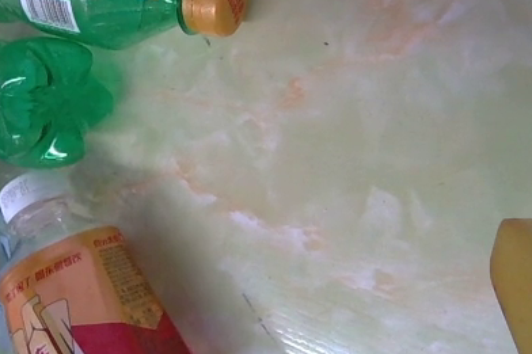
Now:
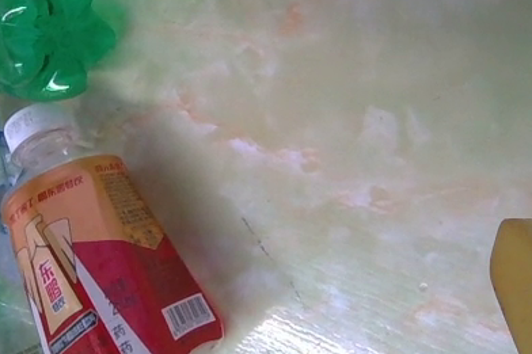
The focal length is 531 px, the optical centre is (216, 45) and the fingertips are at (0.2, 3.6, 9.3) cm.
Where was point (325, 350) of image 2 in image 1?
out of view
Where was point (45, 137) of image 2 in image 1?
[42, 207]
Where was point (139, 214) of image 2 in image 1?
[138, 291]
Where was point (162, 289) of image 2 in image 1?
out of view
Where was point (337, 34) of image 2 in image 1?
[339, 112]
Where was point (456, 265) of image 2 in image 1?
out of view
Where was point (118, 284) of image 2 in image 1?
out of view
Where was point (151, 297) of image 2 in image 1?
out of view
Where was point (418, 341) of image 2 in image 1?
out of view
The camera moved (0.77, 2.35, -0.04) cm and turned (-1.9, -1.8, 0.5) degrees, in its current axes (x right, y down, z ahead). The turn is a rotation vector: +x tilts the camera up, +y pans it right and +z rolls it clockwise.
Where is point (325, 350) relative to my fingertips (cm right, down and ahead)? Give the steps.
Match in image 1: out of view, so can't triangulate
Depth by eye ≈ 19.6 cm
Right of the camera = (x - centre x) × depth / focal length = (325 - 216) × 19.6 / 531 = 4.0 cm
Down from the camera = (y - centre y) × depth / focal length = (350 - 45) × 19.6 / 531 = 11.3 cm
From the fingertips = (right, down, depth) - fingertips = (4.0, 11.3, 19.6) - (0.2, 3.6, 9.3) = (3.8, 7.7, 10.3) cm
Between the fingers? no
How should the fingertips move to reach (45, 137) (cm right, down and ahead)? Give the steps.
Match in image 1: (42, 207)
Lens distortion: small
Corrected for the turn = (42, 207) rotated by (1.9, 1.8, -0.5) degrees = (63, 188)
Parallax in y = 188 - 137 = 51 px
Pixels from centre = 188 - 45 = 143 px
Depth = (focal length × move down - pixels from centre × move ahead) / parallax = (531 × 2.35 - 143 × (-0.04)) / 51 = (1247.85 - (-5.72)) / 51 = 1253.57 / 51 = 24.6 cm
Right of the camera = (x - centre x) × depth / focal length = (45 - 216) × 24.6 / 531 = -7.9 cm
Down from the camera = (y - centre y) × depth / focal length = (137 - 45) × 24.6 / 531 = 4.3 cm
From the fingertips = (right, down, depth) - fingertips = (-7.9, 4.3, 24.6) - (0.2, 3.6, 9.3) = (-8.1, 0.7, 15.3) cm
Between the fingers? no
